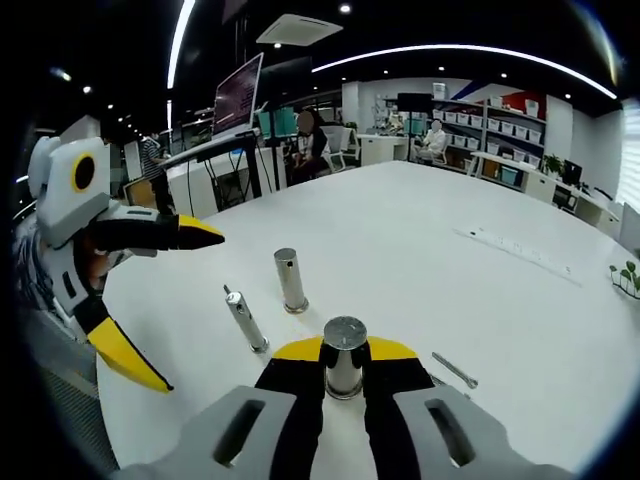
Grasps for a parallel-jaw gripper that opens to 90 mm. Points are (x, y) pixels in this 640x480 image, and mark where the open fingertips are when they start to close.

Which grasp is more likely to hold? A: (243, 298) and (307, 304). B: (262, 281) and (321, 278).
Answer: B

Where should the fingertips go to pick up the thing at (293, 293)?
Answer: [[269, 285], [311, 277]]

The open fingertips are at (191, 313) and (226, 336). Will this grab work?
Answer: No

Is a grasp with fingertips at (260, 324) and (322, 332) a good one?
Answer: No

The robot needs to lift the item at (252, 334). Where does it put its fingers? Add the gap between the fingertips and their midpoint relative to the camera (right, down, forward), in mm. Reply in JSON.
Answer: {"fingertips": [[227, 332], [266, 314]], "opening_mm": 36, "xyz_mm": [-68, 63, 149]}

